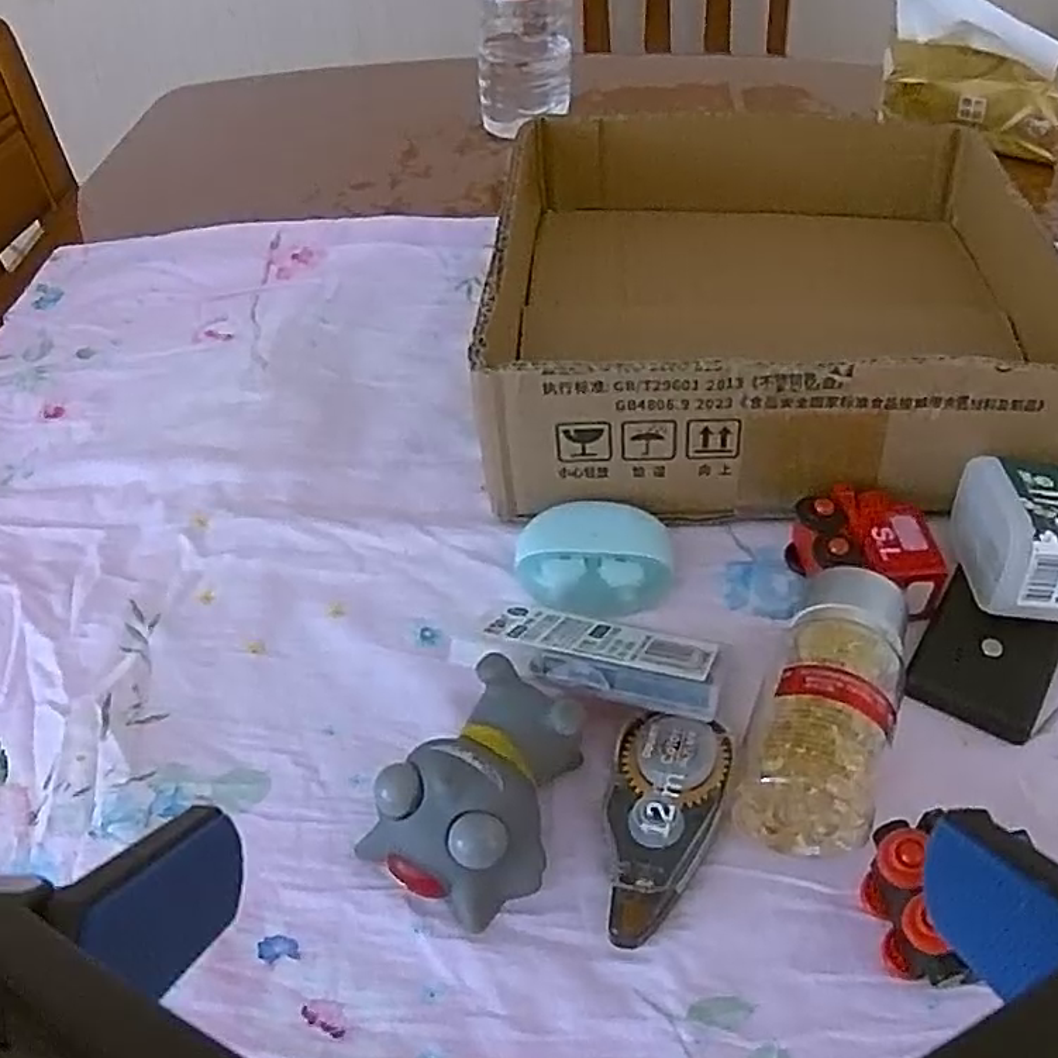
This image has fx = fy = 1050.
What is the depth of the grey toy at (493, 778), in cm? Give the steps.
Physical size ≈ 7.3 cm
Opposite edges: (415, 894), (550, 694)
Size in the image = √((550 − 415)² + (894 − 694)²) = 241 px
Depth = focal length × physical size / size in the image = 1050 × 7.3 / 241 = 31.8 cm
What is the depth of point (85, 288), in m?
0.561
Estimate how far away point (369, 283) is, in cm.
54.5
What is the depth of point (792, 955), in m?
0.299
